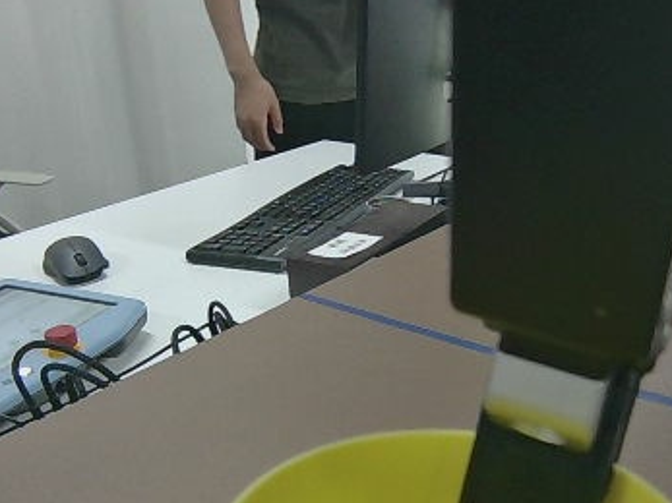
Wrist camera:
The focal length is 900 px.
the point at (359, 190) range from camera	1.335 m
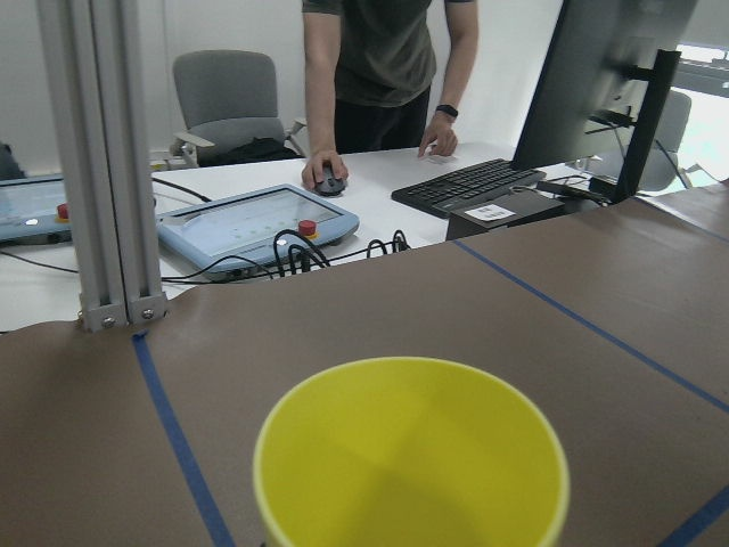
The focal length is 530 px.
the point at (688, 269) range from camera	0.679 m
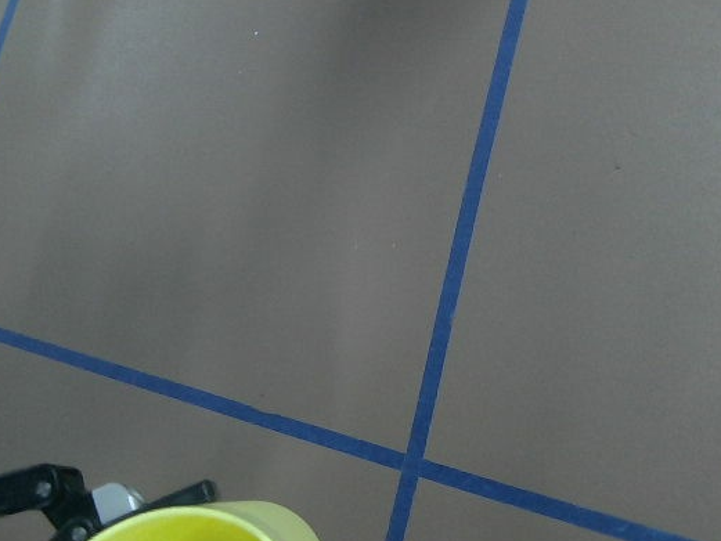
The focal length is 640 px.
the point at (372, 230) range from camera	0.394 m
